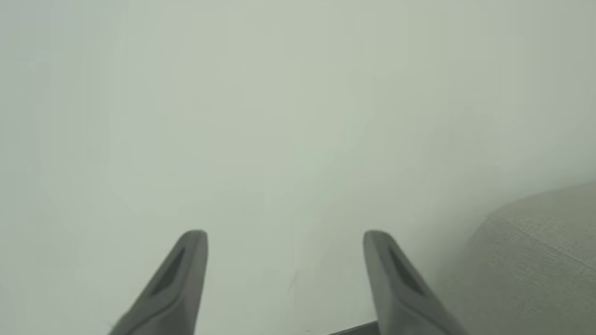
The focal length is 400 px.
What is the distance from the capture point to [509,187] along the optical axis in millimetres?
683

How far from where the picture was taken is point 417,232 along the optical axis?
0.643 m

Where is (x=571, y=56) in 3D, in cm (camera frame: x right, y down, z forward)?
(42.9, -17.4, 62.3)

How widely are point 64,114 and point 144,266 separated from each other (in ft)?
0.671

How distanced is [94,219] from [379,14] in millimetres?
414

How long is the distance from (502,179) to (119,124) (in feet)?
1.965

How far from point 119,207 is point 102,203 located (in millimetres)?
18

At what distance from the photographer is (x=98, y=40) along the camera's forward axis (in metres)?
0.395

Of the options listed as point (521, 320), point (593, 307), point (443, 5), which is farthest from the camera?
point (443, 5)

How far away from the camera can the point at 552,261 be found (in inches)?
16.78

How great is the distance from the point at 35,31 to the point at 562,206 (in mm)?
620

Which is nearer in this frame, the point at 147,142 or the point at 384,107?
the point at 147,142

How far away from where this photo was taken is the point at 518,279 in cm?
45.3

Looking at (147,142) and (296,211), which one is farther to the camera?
(296,211)

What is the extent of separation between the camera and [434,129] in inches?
22.82

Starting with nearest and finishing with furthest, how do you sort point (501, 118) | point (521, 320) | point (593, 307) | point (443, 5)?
point (593, 307), point (521, 320), point (443, 5), point (501, 118)

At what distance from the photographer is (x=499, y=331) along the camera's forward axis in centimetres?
46.8

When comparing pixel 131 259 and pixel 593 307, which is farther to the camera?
pixel 131 259

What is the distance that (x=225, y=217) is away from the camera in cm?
50.7

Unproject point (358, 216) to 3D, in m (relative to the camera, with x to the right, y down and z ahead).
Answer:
(0.094, 0.074, 0.586)

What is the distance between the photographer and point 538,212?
19.21 inches

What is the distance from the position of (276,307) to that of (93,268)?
270 millimetres

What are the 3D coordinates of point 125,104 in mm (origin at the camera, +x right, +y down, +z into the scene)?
(-181, -66, 422)
